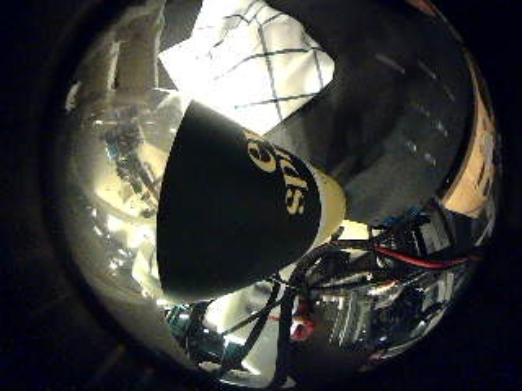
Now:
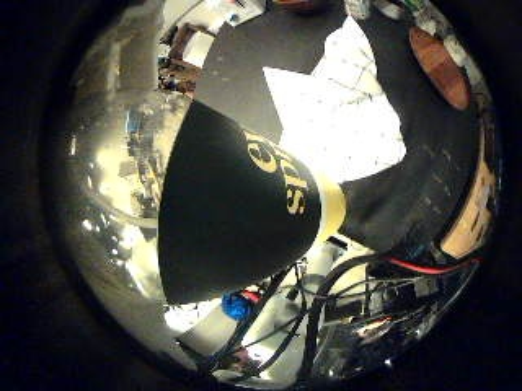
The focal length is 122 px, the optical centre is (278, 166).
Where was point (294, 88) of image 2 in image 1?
[183, 58]
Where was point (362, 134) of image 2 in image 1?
[241, 67]
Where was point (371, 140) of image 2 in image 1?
[254, 69]
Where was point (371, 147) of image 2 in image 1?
[258, 79]
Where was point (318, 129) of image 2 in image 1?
[206, 88]
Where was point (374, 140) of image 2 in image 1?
[258, 67]
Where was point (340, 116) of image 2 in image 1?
[217, 61]
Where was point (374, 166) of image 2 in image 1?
[279, 106]
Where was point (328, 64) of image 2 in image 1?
[204, 16]
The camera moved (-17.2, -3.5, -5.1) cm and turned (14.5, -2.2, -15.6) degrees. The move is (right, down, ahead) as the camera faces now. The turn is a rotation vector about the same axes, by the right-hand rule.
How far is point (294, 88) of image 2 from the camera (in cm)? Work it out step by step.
Same point in image 1: (183, 58)
Lens distortion: too large to triangulate
Estimated depth ≈ 27.3 cm
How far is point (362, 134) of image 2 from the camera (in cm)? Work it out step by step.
Same point in image 1: (241, 67)
Lens distortion: too large to triangulate
Estimated depth ≈ 20.1 cm
